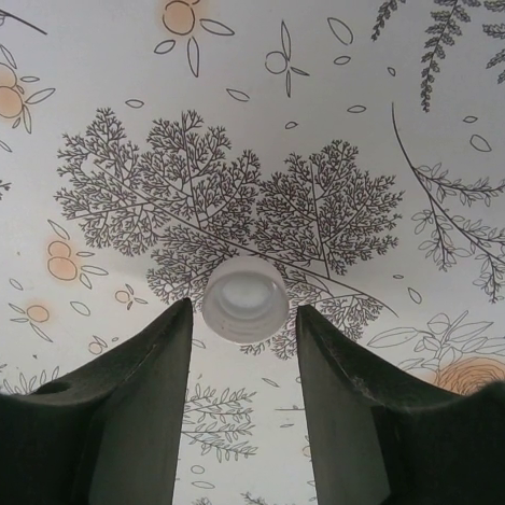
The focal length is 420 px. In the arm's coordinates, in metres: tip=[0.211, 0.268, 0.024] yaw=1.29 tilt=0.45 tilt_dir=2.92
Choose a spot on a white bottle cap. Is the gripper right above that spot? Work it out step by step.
White bottle cap: pixel (244, 296)
Where the gripper would land: (244, 307)
Offset right in the picture ≈ 0.000 m
Offset up in the picture ≈ 0.003 m
Picture right, in the arm's axes = (cos(yaw), sin(yaw)) = (cos(1.29), sin(1.29)) = (0.277, 0.961)
Picture up, in the arm's axes = (-sin(yaw), cos(yaw)) = (-0.961, 0.277)
Move = offset right × picture right + offset up × picture up = 0.000 × (0.277, 0.961) + 0.003 × (-0.961, 0.277) = (-0.003, 0.001) m
Goal = tip + move = (0.211, 0.268) + (-0.003, 0.001) = (0.208, 0.269) m
Length of the move = √((-0.003)² + 0.001²) = 0.003 m
Lined up (within 0.02 m)? 0.003 < 0.02, so yes
